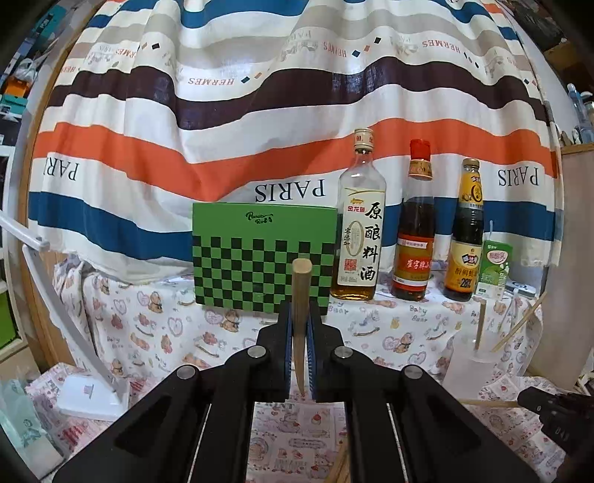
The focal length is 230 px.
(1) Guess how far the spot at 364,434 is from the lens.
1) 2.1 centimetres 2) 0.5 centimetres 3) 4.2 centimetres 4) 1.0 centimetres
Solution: 3
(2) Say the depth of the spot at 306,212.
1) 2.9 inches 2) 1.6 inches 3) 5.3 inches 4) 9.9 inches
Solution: 4
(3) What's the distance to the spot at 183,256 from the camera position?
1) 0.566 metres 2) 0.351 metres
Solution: 2
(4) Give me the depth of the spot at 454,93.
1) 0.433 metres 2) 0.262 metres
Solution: 2
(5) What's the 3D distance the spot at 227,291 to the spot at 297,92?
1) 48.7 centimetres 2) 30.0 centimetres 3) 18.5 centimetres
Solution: 2
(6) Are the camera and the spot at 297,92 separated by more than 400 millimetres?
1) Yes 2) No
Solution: 2
